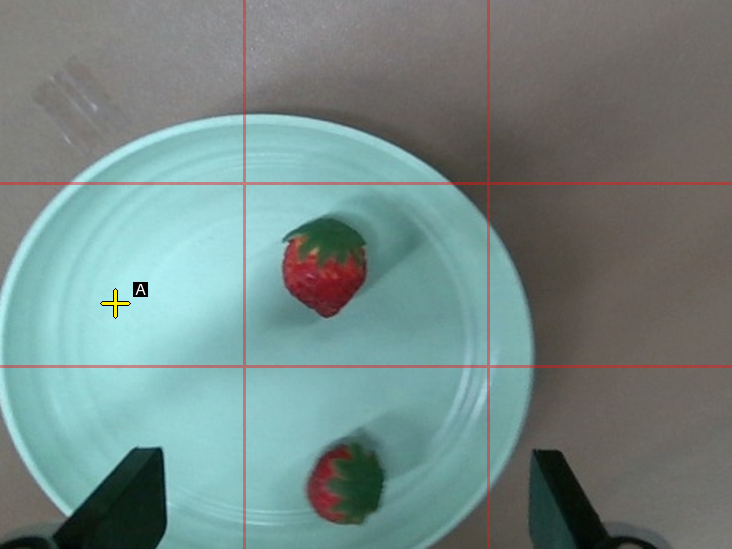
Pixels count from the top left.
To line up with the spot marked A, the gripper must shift left.
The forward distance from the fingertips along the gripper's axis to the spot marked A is 7.8 cm.
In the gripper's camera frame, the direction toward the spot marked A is up.
